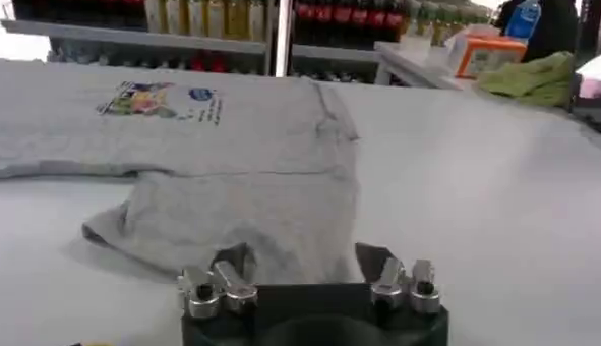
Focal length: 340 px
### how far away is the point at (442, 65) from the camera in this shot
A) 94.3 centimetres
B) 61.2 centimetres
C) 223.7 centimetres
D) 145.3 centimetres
A) 94.3 centimetres

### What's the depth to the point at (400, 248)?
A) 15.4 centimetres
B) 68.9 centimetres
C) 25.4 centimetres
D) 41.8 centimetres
C) 25.4 centimetres

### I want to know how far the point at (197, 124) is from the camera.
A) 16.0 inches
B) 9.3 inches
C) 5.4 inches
A) 16.0 inches

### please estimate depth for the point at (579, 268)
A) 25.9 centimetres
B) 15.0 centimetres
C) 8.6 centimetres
A) 25.9 centimetres

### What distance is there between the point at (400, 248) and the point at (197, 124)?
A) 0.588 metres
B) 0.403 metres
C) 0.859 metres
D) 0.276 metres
D) 0.276 metres

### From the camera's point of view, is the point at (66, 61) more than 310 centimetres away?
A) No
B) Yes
A) No

